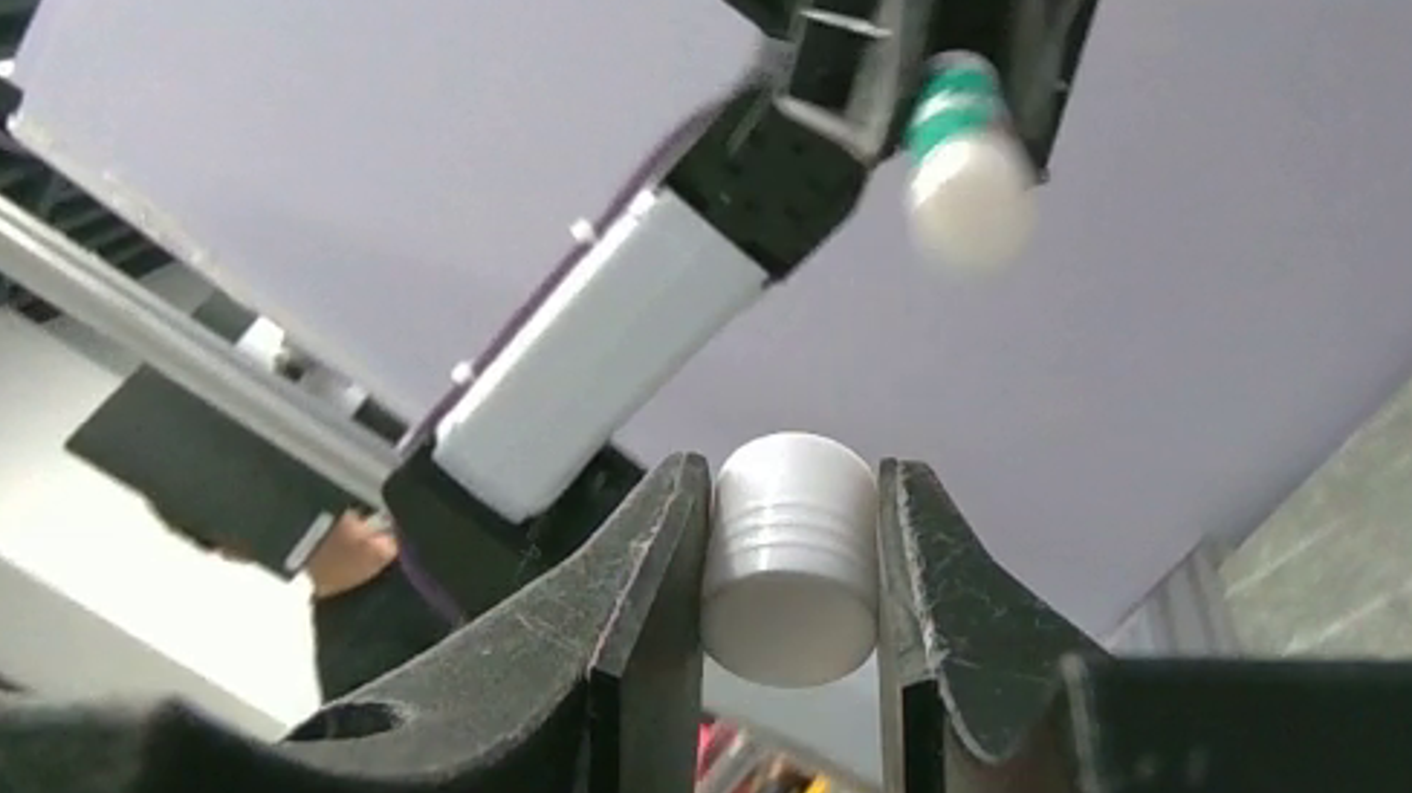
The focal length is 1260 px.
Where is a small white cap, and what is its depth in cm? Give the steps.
Location: (970, 183)
Endpoints: (970, 134), (970, 273)
Span in the image = 273 - 134 = 139 px
Real span ~ 2.2 cm
Distance = focal length * real span / span in the image = 1260 * 2.2 / 139 = 19.9 cm
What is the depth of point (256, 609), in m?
3.514
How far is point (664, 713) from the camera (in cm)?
10.8
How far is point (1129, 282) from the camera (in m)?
0.810
